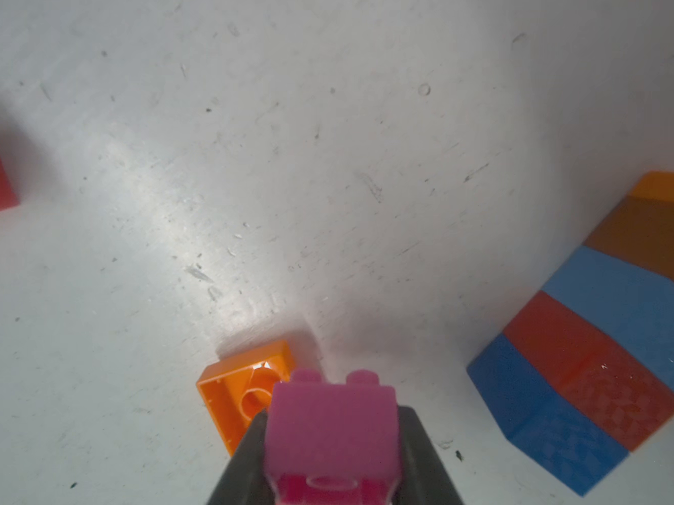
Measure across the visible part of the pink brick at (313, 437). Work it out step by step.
Actual size ≈ 2.9 cm
Edges: (265, 436), (398, 440)
Apparent size = √((398 − 265)² + (440 − 436)²) = 133 px
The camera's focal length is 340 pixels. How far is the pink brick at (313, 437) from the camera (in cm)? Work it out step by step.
Distance from the camera = focal length × actual size / apparent size = 340 × 2.9 / 133 = 7.4 cm
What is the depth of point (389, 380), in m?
0.13
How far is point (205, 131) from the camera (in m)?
0.11
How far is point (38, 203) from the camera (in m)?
0.11
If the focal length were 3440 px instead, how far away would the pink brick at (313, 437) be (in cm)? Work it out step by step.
Distance from the camera = focal length × actual size / apparent size = 3440 × 2.9 / 133 = 75.0 cm
